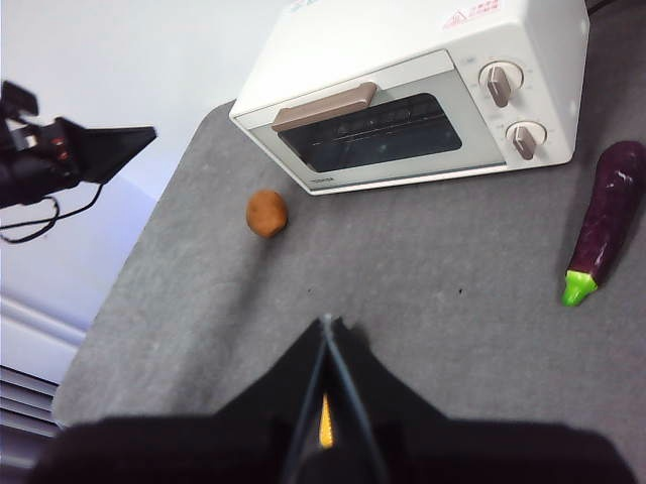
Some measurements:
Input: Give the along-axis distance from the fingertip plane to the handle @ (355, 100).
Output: Roughly 35.5 cm.
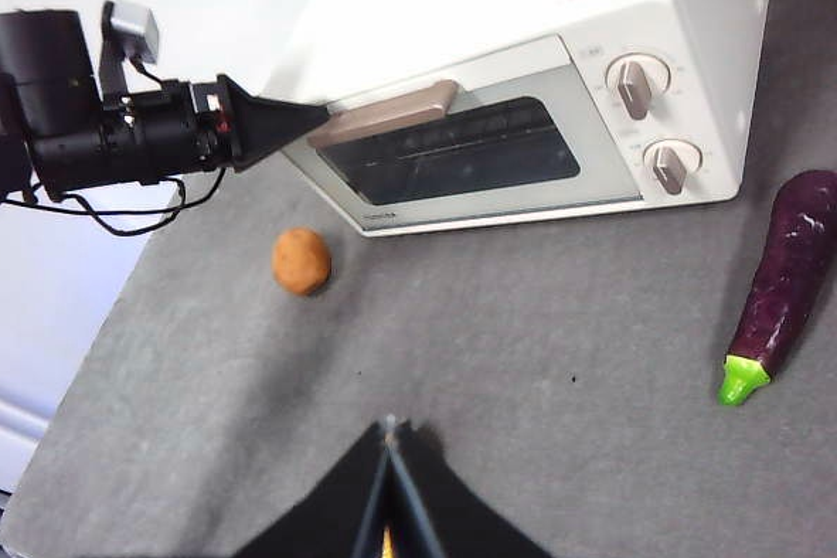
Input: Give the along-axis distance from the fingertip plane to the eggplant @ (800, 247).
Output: Roughly 26.9 cm.
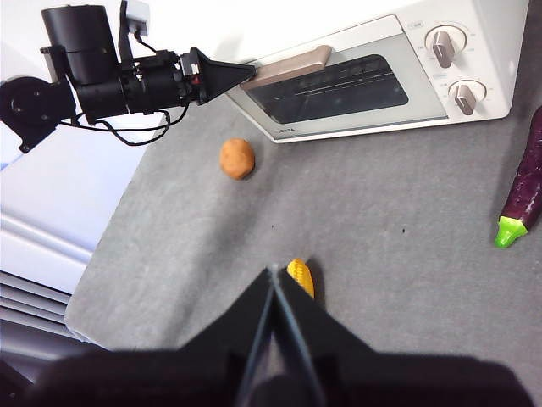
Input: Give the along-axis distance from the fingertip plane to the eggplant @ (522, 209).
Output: Roughly 22.9 cm.
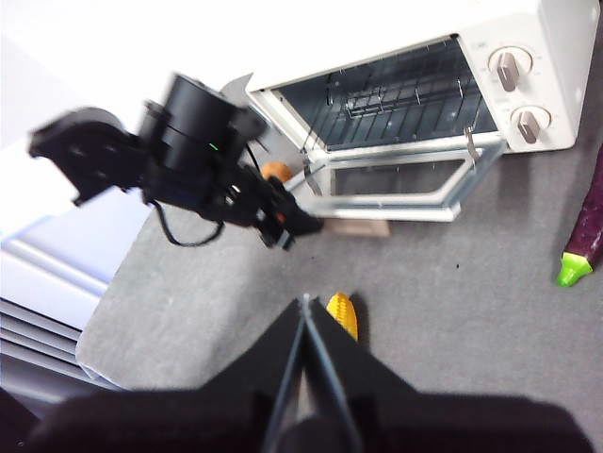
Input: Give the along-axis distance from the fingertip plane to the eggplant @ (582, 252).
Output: Roughly 23.6 cm.
